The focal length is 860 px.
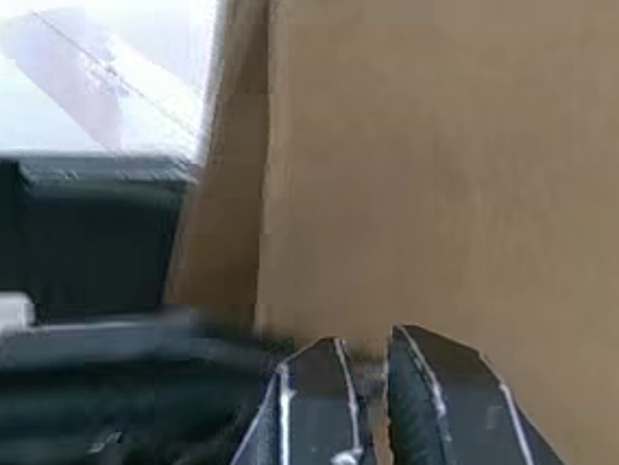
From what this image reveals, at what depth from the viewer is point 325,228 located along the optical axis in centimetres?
11.5

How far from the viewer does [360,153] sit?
0.366 feet

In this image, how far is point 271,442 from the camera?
71 mm

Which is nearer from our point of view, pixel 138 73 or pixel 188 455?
pixel 188 455

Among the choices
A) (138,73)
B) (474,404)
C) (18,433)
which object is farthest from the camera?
(138,73)

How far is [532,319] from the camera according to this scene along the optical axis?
125 mm

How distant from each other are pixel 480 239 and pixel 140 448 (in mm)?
54

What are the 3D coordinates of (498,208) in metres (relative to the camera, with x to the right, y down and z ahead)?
(0.026, -0.003, 0.120)

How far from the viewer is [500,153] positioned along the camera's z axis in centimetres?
12.0

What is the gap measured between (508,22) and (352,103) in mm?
26

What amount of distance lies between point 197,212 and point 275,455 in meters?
0.058

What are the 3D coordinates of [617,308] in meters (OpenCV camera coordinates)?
(0.048, 0.012, 0.135)

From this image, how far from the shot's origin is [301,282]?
116mm

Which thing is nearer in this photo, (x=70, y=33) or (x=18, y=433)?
(x=18, y=433)

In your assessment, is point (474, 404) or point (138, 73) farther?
point (138, 73)

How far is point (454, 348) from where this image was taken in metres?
0.086

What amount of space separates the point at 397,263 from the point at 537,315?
2.4 centimetres

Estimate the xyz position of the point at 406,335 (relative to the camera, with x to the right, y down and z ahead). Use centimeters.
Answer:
(1.0, 1.1, 8.8)

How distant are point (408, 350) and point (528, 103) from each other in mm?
51

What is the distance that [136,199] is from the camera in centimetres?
13.8

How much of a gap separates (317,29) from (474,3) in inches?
0.91

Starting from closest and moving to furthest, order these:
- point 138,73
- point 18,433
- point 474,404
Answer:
point 474,404
point 18,433
point 138,73

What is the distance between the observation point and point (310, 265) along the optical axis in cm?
11.5
